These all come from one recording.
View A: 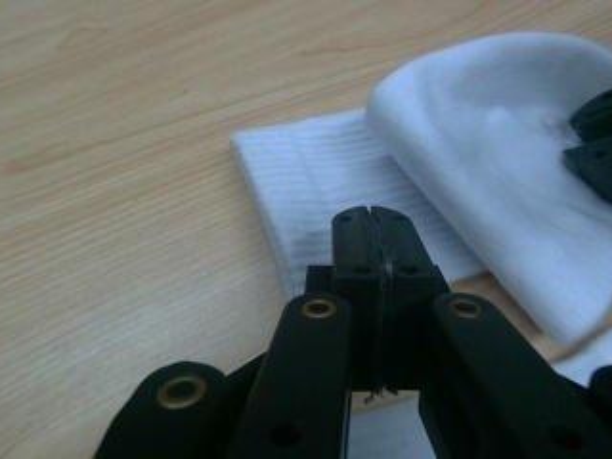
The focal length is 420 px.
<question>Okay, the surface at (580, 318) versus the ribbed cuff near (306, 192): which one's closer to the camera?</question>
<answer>The surface at (580, 318).</answer>
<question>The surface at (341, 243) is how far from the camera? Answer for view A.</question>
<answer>8.5 centimeters.</answer>
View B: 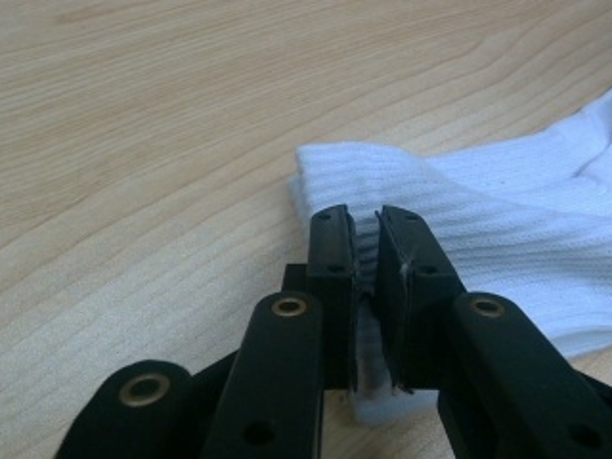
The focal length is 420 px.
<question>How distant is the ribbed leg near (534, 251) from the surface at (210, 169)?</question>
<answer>10.1 centimeters.</answer>
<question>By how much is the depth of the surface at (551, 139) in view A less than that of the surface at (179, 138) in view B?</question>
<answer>3.1 centimeters.</answer>
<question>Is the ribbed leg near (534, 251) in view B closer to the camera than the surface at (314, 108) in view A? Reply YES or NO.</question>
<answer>YES.</answer>
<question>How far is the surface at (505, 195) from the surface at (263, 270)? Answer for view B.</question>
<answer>7.5 centimeters.</answer>
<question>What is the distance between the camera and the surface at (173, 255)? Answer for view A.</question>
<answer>13.4 centimeters.</answer>
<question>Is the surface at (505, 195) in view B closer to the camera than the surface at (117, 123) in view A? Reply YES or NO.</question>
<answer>YES.</answer>
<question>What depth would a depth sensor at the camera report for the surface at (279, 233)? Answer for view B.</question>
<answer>12.8 centimeters.</answer>
